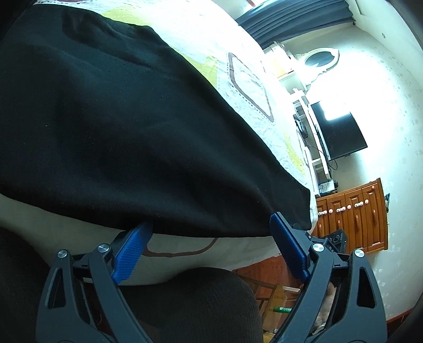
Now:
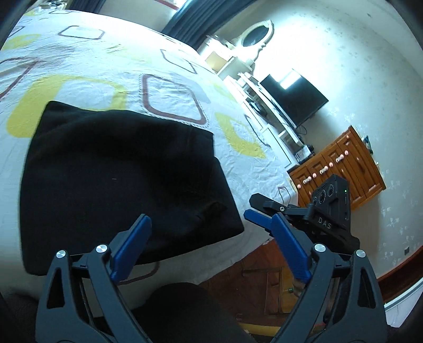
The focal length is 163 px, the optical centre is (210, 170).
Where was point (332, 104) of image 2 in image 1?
[368, 151]
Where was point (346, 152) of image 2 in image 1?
[366, 201]
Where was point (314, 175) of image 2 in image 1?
[330, 210]
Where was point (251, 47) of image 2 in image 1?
[312, 68]
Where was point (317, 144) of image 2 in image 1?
[342, 183]
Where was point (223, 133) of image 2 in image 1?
[283, 138]
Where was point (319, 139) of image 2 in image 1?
[346, 179]
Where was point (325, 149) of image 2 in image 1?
[348, 191]
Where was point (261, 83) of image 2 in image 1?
[311, 105]
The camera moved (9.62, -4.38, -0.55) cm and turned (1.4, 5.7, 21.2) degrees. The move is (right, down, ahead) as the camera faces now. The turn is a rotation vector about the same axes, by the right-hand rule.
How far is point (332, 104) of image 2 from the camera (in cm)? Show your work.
Same point in image 1: (368, 151)
Lens distortion: too large to triangulate
Depth ≈ 141.4 cm
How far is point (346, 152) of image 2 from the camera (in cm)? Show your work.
Same point in image 1: (366, 201)
Lens distortion: too large to triangulate
Depth ≈ 103.9 cm
